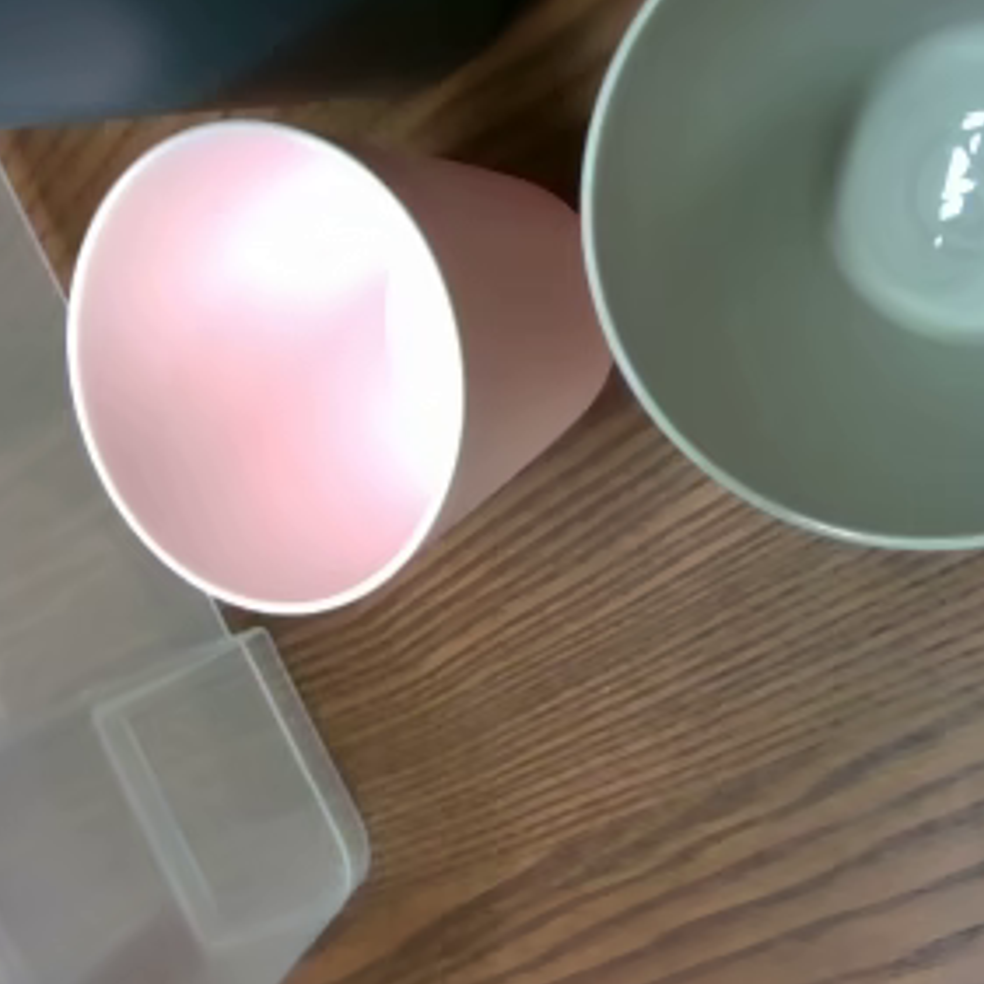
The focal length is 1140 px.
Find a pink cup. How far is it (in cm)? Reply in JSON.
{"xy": [337, 344], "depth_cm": 22.3}
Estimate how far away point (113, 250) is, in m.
0.184
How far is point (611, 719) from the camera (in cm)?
24.8
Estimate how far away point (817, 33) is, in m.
0.168
